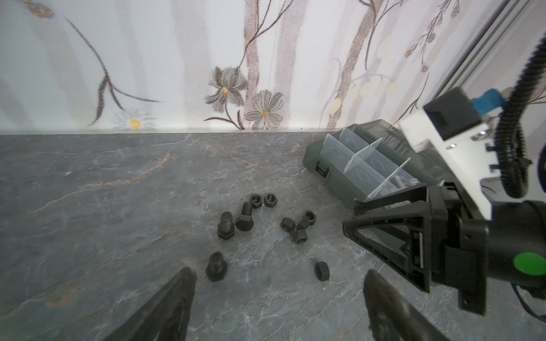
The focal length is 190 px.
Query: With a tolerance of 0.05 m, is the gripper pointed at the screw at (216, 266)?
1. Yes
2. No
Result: 2
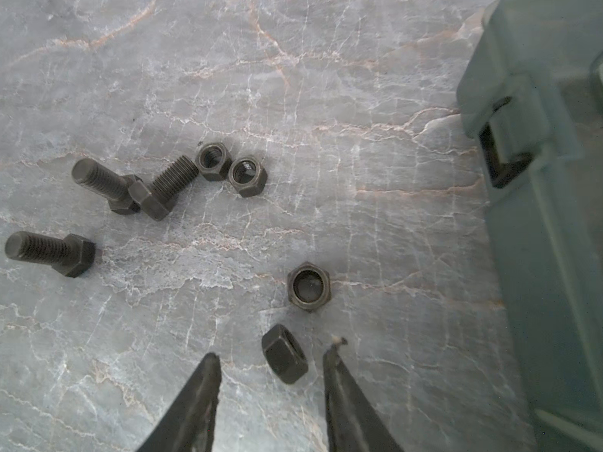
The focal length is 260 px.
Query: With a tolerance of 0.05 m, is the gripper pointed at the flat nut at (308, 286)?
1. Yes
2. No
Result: 1
